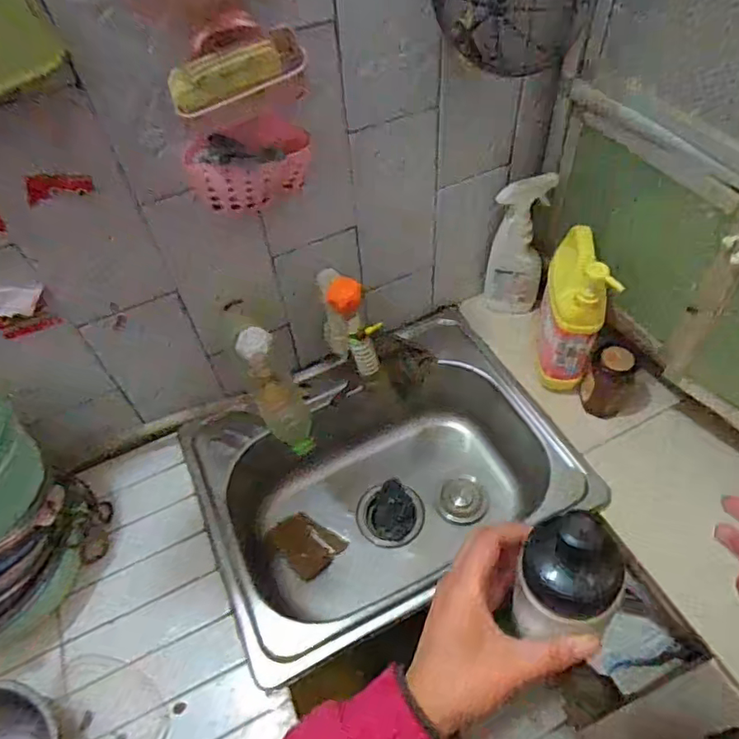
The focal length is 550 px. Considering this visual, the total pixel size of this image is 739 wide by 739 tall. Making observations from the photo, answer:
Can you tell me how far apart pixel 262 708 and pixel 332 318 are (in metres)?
0.51

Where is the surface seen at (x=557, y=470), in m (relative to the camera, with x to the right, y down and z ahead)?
(0.263, 0.141, 0.763)

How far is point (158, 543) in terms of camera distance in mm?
753

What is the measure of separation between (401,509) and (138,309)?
1.696 ft

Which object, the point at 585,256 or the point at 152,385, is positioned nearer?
the point at 585,256

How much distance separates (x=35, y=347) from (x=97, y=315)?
8.0 centimetres

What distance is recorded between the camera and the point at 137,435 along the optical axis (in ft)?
2.63

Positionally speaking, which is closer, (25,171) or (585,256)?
(25,171)

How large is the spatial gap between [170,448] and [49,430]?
18.2 cm

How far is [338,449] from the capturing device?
946 mm

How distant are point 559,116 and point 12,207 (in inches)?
26.45

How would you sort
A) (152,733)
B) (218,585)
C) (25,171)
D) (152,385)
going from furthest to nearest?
(152,385) > (218,585) > (152,733) > (25,171)

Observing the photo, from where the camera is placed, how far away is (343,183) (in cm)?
70.6

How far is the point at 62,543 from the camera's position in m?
0.67

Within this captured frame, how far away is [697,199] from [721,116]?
0.286 ft

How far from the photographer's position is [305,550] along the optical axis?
847 mm

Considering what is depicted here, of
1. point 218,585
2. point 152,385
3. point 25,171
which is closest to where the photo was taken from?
point 25,171

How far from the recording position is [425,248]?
86.0 centimetres

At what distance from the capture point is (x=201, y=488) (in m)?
0.81

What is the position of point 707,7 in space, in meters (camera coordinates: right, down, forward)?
(0.329, -0.353, 0.532)

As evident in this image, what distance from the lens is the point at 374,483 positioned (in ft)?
3.15

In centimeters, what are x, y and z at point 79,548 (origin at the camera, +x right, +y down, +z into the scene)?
(-37.3, 22.9, 70.2)

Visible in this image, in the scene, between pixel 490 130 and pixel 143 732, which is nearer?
pixel 143 732
